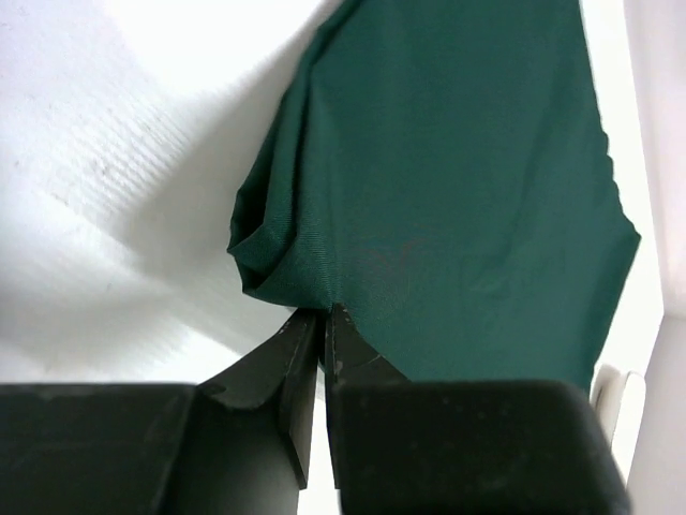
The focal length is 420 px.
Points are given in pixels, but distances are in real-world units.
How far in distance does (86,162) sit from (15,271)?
3.9 centimetres

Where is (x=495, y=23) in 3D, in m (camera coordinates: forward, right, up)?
(0.260, 0.094, 0.151)

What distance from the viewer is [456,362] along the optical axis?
280 mm

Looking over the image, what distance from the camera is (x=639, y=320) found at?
0.668 m

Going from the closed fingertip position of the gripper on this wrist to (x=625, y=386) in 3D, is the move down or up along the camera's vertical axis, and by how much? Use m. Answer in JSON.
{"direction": "down", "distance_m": 0.162}

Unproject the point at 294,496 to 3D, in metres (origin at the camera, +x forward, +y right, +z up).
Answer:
(0.089, -0.011, -0.050)

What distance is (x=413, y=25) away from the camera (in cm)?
21.2

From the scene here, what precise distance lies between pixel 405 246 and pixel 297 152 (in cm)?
8.7

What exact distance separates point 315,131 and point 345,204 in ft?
0.116

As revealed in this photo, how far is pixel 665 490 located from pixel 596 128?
2.155ft

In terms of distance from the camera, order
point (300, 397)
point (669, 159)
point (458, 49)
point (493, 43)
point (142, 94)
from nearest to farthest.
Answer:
point (300, 397), point (142, 94), point (458, 49), point (493, 43), point (669, 159)

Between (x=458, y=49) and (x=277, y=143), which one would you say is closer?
(x=277, y=143)

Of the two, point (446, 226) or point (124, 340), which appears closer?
point (124, 340)

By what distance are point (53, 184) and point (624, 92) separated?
0.550m

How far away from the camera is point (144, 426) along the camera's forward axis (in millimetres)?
32

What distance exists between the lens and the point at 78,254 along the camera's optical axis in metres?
0.132

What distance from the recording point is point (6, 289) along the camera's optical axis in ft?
0.398

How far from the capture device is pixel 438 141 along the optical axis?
0.783 ft

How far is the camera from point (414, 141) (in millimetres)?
224

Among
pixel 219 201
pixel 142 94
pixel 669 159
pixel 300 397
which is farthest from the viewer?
pixel 669 159

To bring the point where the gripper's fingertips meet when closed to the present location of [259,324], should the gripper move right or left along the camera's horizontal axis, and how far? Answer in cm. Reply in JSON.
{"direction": "left", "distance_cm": 3.1}

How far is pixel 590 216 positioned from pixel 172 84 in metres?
0.406

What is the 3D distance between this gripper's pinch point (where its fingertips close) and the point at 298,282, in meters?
0.015

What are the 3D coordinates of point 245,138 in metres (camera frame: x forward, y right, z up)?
(0.166, -0.040, 0.049)

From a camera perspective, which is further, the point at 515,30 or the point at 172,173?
the point at 515,30

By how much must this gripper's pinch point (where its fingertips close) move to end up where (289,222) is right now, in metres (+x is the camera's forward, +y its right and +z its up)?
(0.007, -0.015, 0.031)

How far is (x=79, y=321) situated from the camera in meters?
0.135
